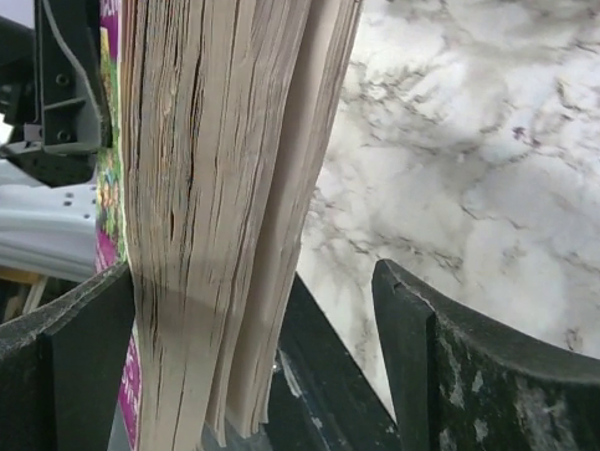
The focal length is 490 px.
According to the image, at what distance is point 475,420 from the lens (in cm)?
7.6

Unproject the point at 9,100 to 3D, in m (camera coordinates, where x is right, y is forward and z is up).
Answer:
(-0.197, 0.315, 0.085)

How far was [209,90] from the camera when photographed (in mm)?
117

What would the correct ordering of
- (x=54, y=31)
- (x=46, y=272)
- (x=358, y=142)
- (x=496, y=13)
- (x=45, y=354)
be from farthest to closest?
(x=46, y=272) > (x=358, y=142) > (x=496, y=13) > (x=54, y=31) > (x=45, y=354)

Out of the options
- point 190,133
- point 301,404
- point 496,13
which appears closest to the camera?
point 190,133

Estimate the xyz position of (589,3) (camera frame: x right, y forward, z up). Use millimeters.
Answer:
(183, 309, 141)

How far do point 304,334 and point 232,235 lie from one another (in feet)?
1.102

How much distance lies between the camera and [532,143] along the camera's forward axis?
12.46 inches

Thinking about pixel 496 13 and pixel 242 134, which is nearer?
pixel 242 134

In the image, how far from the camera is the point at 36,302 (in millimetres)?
2382

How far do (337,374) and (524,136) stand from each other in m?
0.231

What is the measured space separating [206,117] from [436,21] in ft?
1.212

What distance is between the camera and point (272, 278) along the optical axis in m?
0.145

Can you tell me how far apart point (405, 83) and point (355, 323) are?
0.708 feet

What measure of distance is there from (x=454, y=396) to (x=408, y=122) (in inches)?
14.32

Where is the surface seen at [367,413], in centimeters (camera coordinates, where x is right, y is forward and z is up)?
(5.0, 37.1, -14.0)

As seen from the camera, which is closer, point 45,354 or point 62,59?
point 45,354

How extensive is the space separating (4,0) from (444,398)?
2.566 feet

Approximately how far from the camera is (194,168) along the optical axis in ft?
0.410

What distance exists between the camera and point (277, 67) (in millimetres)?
117

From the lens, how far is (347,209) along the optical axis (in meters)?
0.460

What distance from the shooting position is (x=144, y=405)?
0.158 m
